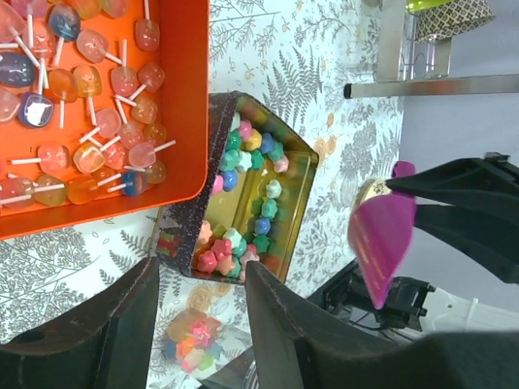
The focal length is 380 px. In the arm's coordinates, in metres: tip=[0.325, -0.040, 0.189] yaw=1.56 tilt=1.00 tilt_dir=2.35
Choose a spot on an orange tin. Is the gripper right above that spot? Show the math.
Orange tin: at (178, 7)
Going straight down, the gripper lands at: (49, 218)
Error right in the picture ≈ 0.116 m
Error up in the picture ≈ 0.144 m
Picture right, in the arm's axes = (cos(yaw), sin(yaw)) = (cos(1.56), sin(1.56)) = (0.011, 1.000)
Picture up, in the arm's axes = (-sin(yaw), cos(yaw)) = (-1.000, 0.011)
Move = error right × picture right + error up × picture up = 0.116 × (0.011, 1.000) + 0.144 × (-1.000, 0.011) = (-0.143, 0.118) m
Goal = tip + move = (0.325, -0.040) + (-0.143, 0.118) = (0.182, 0.078) m
Distance to move = √((-0.143)² + 0.118²) = 0.185 m
Lined up (within 0.02 m)? 0.185 ≥ 0.02, so no
